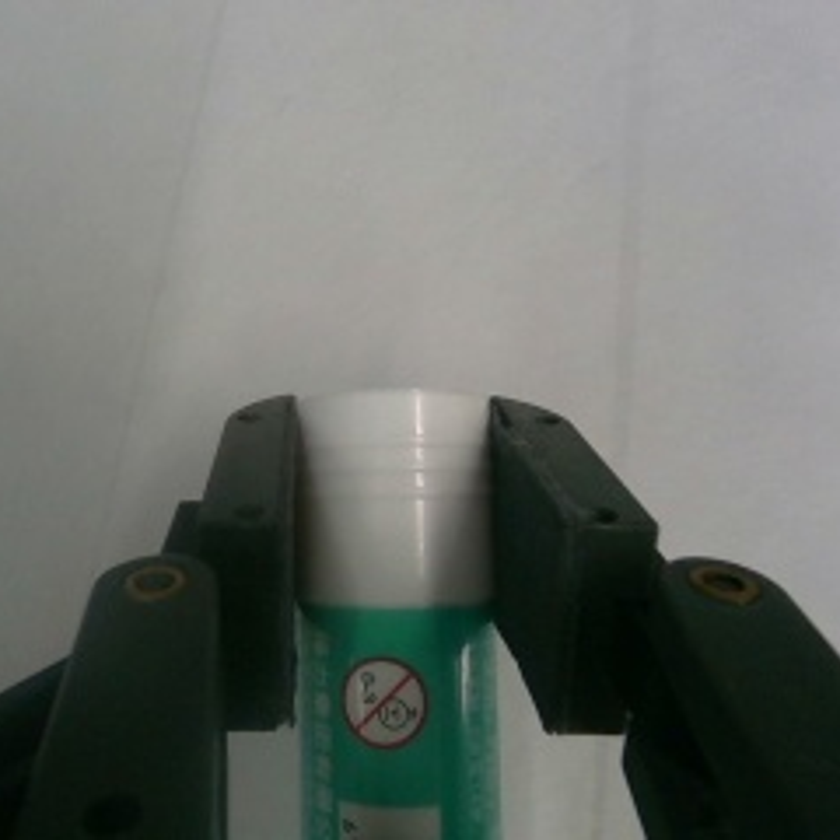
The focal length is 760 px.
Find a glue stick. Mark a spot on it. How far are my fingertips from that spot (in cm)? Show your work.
Where the fingertips would meet: pixel (383, 477), depth ~ 11.2 cm
Glue stick: pixel (393, 481), depth ~ 9.3 cm
Ahead = object depth - fingertip depth = 9.3 - 11.2 = -1.9 cm
Right of the fingertips ~ 0.0 cm
Down from the fingertips ~ -0.1 cm
Straight-line distance = sqrt(ahead**2 + right**2 + down**2) = sqrt((-1.9)**2 + 0.0**2 + (-0.1)**2) = 1.9 cm
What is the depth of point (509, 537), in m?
0.090
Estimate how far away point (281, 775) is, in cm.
11.2
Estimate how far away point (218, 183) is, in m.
0.153
